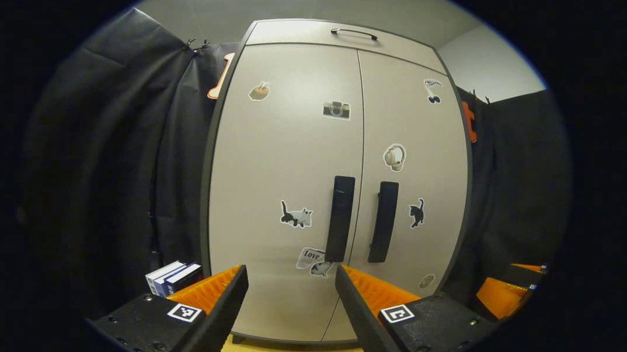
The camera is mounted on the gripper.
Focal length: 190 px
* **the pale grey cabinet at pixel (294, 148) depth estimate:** 28.5 cm
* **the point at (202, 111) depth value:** 63.6 cm
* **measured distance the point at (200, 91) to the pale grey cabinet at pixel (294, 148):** 70.1 cm
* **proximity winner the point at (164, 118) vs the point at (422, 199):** the point at (422, 199)
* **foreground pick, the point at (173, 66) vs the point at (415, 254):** the point at (415, 254)
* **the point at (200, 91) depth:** 64.1 cm
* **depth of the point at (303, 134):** 28.8 cm
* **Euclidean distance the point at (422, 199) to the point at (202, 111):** 81.8 cm
